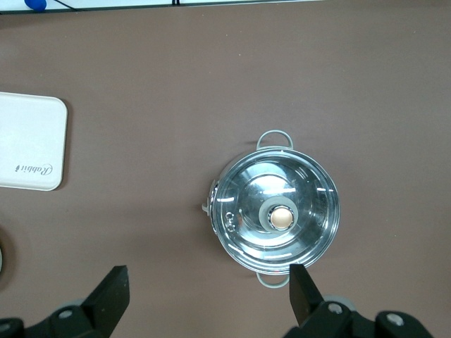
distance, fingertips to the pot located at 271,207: 0.317 metres
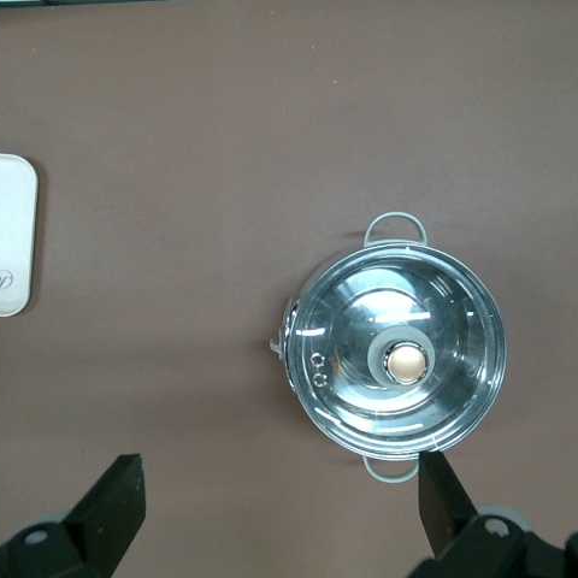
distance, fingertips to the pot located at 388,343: 0.317 metres
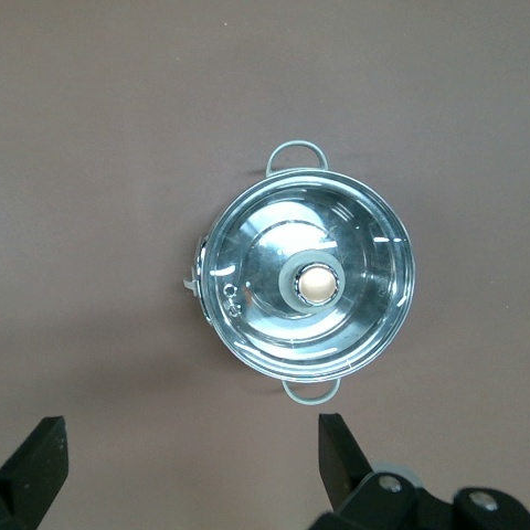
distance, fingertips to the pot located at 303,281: 0.282 metres
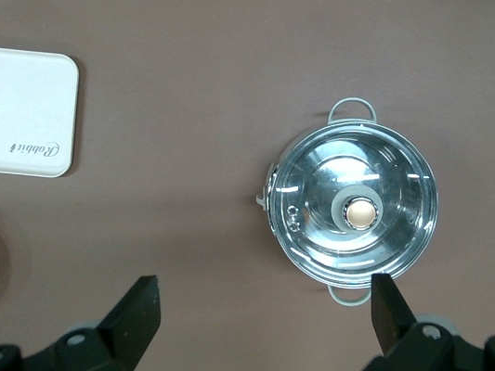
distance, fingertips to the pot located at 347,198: 0.318 metres
